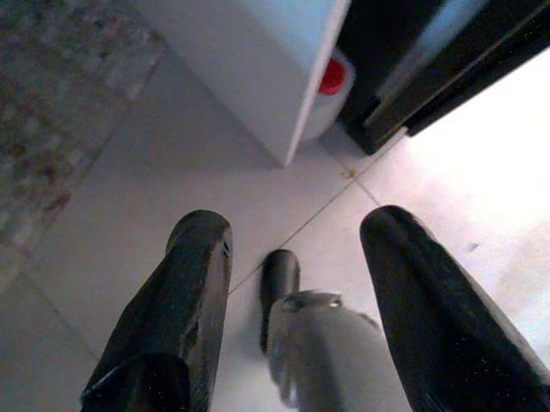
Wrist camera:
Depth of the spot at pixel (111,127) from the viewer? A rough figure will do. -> 650 mm
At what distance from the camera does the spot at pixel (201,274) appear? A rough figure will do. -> 69 mm
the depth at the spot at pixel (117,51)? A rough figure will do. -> 659 mm
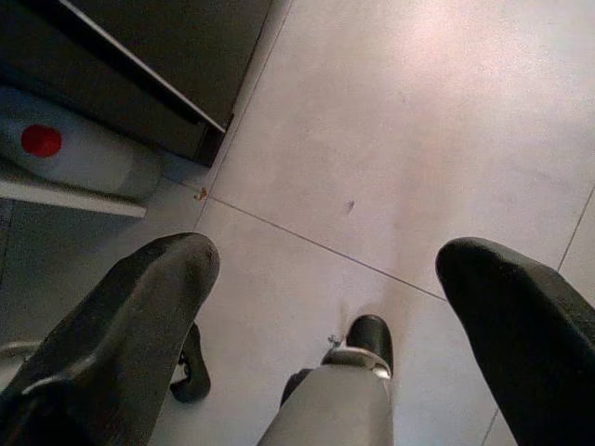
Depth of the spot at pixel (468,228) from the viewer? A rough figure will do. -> 577 mm
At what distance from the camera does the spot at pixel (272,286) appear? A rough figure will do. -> 642 mm
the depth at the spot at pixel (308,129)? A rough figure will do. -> 648 mm
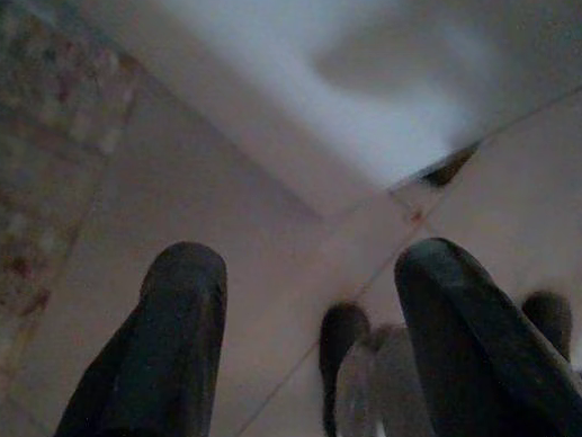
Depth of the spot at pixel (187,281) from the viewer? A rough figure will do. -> 81 mm
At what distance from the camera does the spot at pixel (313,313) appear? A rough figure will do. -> 616 mm
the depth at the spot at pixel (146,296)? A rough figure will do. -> 77 mm
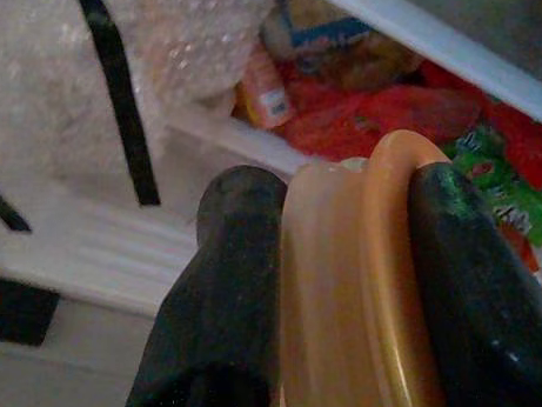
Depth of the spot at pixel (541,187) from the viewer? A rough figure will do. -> 434 mm
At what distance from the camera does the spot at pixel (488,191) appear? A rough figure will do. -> 483 mm
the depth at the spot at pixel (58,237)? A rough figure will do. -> 631 mm
